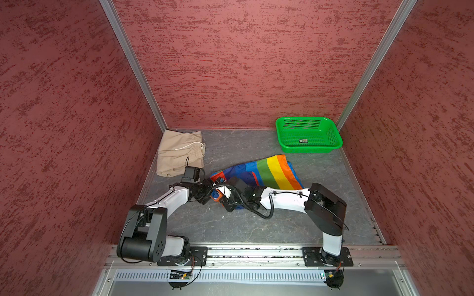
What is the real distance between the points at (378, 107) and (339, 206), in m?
0.67
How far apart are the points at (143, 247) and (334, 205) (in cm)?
50.7
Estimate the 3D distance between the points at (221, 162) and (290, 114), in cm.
54.9
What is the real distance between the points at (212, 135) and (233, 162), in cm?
27.3
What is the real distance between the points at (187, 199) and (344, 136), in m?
1.05
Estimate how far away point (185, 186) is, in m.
0.66
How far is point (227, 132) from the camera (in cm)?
123.0
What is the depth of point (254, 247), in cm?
78.8
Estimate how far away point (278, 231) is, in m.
0.82
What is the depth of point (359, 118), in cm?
104.6
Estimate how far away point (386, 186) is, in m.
0.84
